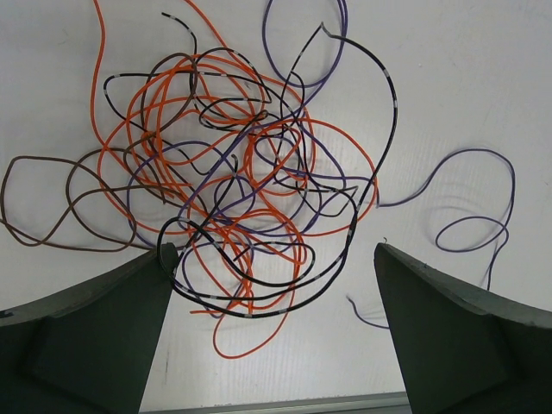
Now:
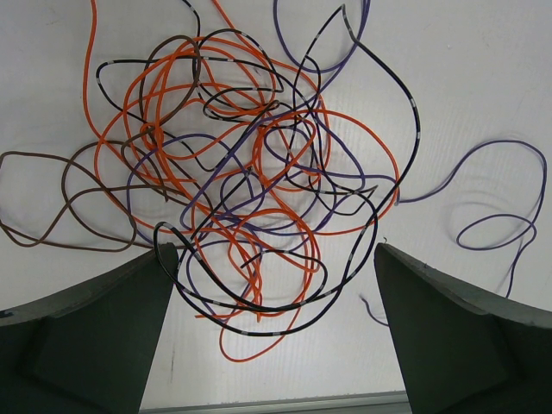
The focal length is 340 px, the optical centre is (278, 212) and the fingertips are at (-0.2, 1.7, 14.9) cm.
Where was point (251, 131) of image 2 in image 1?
[242, 137]
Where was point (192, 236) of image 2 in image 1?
[188, 236]
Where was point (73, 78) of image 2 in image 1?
[80, 90]
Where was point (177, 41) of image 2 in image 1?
[176, 58]
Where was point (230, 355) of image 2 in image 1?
[223, 352]
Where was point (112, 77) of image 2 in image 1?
[117, 89]
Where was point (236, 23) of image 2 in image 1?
[229, 43]
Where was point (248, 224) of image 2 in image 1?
[240, 226]
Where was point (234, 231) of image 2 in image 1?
[227, 232]
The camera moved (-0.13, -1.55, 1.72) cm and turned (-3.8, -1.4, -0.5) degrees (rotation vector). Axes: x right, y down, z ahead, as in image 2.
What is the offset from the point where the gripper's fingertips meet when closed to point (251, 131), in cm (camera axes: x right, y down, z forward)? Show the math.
In image 1: (242, 137)
Lens distortion: small
Corrected for the turn = (242, 137) rotated by (3.8, 1.4, 0.5) degrees = (251, 113)
Shift in y = 113 - 131 = -18 px
Pixels from centre = 113 - 212 = -99 px
Depth = (focal length * move down - pixels from centre * move ahead) / shift = (340 * (-1.55) - (-99) * 1.72) / (-18) = (-527 - (-170.28)) / (-18) = -356.72 / (-18) = 19.8 cm
Right of the camera = (x - centre x) * depth / focal length = (251 - 278) * 19.8 / 340 = -1.6 cm
Down from the camera = (y - centre y) * depth / focal length = (131 - 212) * 19.8 / 340 = -4.7 cm
Offset = (right, down, depth) - fingertips = (-1.6, -4.7, 19.8) - (-0.2, 1.7, 14.9) = (-1.4, -6.4, 4.9) cm
If I closed now, would that point be between the fingertips? no
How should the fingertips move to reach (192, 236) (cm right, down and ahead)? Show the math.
In image 1: (188, 236)
Lens distortion: small
Corrected for the turn = (188, 236) rotated by (3.8, 1.4, 0.5) degrees = (197, 213)
Shift in y = 213 - 236 = -23 px
Pixels from centre = 213 - 212 = 1 px
Depth = (focal length * move down - pixels from centre * move ahead) / shift = (340 * (-1.55) - 1 * 1.72) / (-23) = (-527 - 1.72) / (-23) = -528.72 / (-23) = 23.0 cm
Right of the camera = (x - centre x) * depth / focal length = (192 - 278) * 23.0 / 340 = -5.8 cm
Down from the camera = (y - centre y) * depth / focal length = (236 - 212) * 23.0 / 340 = 1.6 cm
Offset = (right, down, depth) - fingertips = (-5.8, 1.6, 23.0) - (-0.2, 1.7, 14.9) = (-5.6, -0.1, 8.1) cm
If I closed now, would that point be between the fingertips? no
